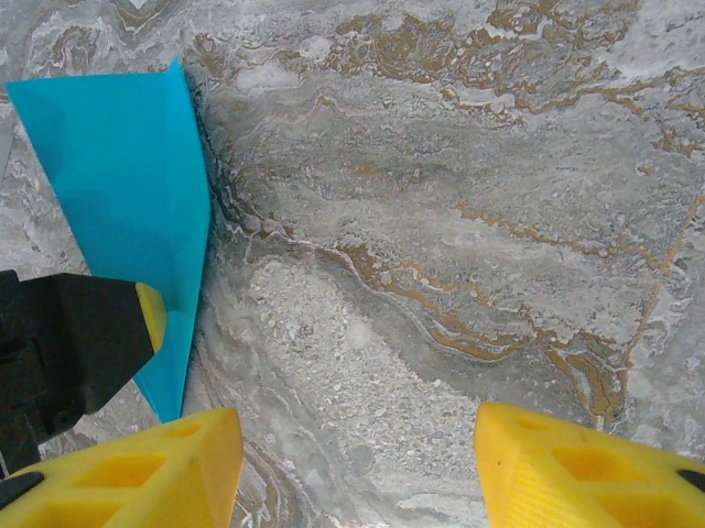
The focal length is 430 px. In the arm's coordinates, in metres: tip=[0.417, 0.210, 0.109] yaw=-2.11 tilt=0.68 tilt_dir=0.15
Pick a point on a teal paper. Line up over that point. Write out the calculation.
Teal paper: at (116, 142)
Going straight down, the gripper lands at: (460, 364)
Offset right in the picture ≈ -0.185 m
Offset up in the picture ≈ 0.118 m
Picture right, in the arm's axes = (cos(yaw), sin(yaw)) = (cos(-2.11), sin(-2.11)) = (-0.513, -0.858)
Picture up, in the arm's axes = (-sin(yaw), cos(yaw)) = (0.858, -0.513)
Move = offset right × picture right + offset up × picture up = -0.185 × (-0.513, -0.858) + 0.118 × (0.858, -0.513) = (0.196, 0.098) m
Target = tip + move = (0.417, 0.210) + (0.196, 0.098) = (0.613, 0.308) m
Distance to move = √(0.196² + 0.098²) = 0.219 m
Lined up before moving (within 0.02 m)? 0.219 ≥ 0.02, so no
